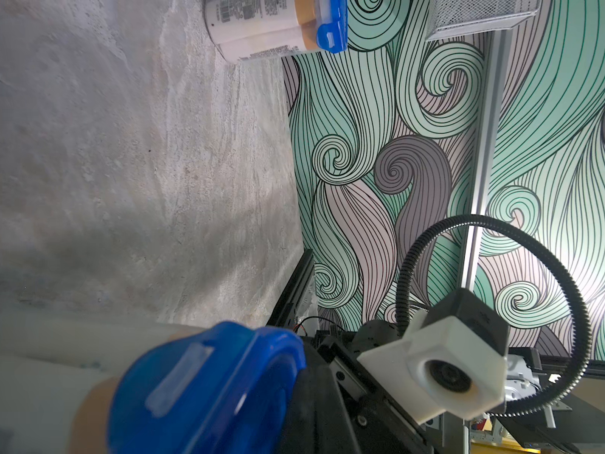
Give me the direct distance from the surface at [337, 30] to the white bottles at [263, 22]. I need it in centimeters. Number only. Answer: 8
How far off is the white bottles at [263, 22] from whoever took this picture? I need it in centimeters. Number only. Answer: 27
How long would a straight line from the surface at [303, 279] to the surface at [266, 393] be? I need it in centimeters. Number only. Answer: 53
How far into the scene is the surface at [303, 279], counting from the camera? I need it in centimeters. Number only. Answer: 61
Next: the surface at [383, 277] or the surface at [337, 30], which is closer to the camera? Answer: surface at [337, 30]
